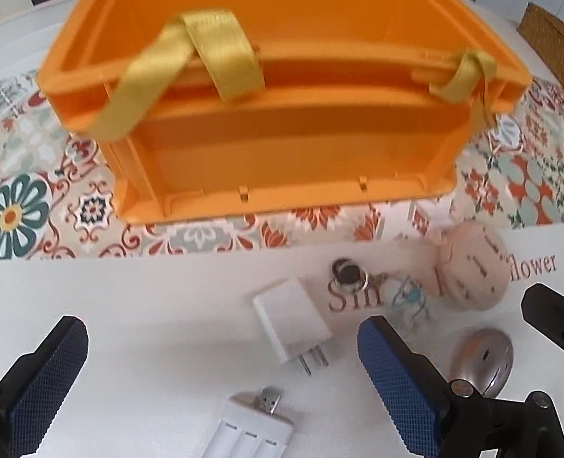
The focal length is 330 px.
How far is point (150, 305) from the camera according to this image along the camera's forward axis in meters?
0.216

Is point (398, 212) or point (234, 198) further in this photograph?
point (398, 212)

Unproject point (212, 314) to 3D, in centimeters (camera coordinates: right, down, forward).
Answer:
(-4.6, 5.9, 21.8)

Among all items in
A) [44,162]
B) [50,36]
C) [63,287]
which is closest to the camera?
[63,287]

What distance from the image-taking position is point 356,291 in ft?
0.775

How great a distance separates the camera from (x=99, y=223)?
239 millimetres

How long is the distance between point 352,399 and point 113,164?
240 millimetres

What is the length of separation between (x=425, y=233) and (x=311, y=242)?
101 mm

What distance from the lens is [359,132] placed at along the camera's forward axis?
0.670ft

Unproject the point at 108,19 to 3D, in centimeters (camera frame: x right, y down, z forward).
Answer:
(-11.1, -14.5, 16.9)

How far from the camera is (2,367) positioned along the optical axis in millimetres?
173

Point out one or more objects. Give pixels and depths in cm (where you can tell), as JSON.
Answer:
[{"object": "silver mouse", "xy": [483, 357], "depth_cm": 19.4}, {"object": "white plug adapter", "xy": [291, 318], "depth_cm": 20.2}, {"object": "white battery charger", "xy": [239, 452], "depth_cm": 17.4}, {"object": "table", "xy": [97, 306], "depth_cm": 20.9}, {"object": "open orange bin", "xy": [270, 86]}]

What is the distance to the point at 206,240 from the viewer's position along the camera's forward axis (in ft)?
0.794

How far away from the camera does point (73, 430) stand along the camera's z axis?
0.544 ft

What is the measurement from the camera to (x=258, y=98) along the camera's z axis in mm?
150

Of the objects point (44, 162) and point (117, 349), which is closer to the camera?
point (117, 349)

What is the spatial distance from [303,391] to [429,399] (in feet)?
0.490

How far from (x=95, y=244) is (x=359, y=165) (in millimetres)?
213
